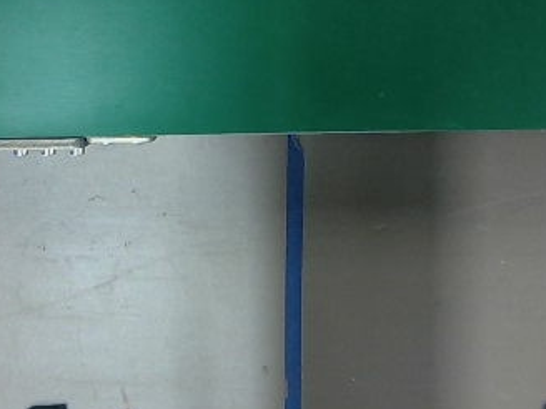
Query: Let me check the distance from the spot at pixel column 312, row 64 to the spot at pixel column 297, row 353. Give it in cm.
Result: ~19.5 centimetres.
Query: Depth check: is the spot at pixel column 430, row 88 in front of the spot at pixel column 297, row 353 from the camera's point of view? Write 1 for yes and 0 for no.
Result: 1
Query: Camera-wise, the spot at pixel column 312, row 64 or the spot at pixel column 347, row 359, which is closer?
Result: The spot at pixel column 312, row 64.
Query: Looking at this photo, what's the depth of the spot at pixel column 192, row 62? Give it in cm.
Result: ~37.4 centimetres.
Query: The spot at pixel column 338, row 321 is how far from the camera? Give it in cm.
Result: ~48.2 centimetres.
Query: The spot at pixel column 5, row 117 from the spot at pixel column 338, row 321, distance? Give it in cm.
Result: ~23.2 centimetres.
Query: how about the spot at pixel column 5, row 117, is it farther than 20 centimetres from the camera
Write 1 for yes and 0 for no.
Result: 1
